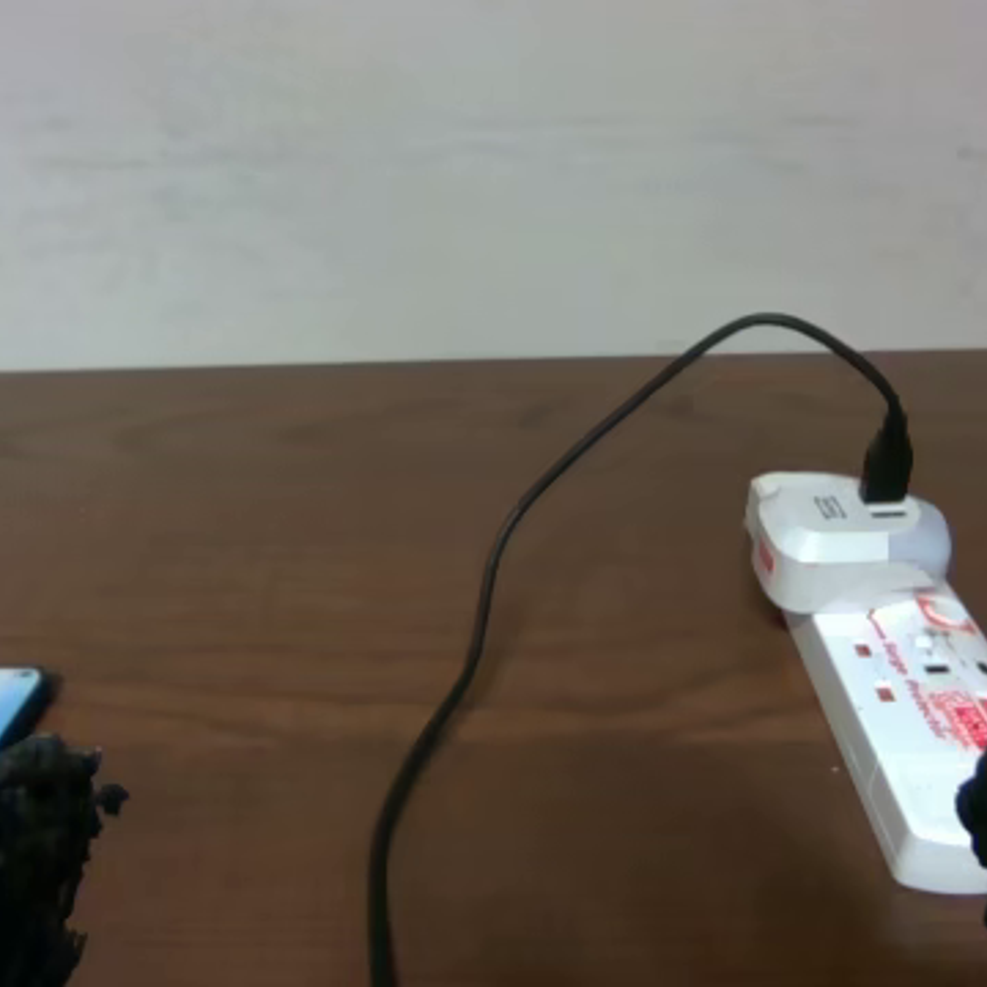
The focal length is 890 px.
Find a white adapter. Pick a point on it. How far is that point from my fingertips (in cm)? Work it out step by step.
Where the fingertips would meet: at (508, 816), depth ≈ 9.5 cm
White adapter: at (851, 557), depth ≈ 32.5 cm
Forward = object depth - fingertip depth = 32.5 - 9.5 = 23.0 cm
Right of the fingertips ≈ 12.5 cm
Down from the fingertips ≈ -1.0 cm
Total distance = √(forward² + right² + down²) = √(23.0² + 12.5² + (-1.0)²) = 26.2 cm
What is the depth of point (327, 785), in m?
0.306
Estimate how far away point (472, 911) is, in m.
0.264
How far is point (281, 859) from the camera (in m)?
0.282
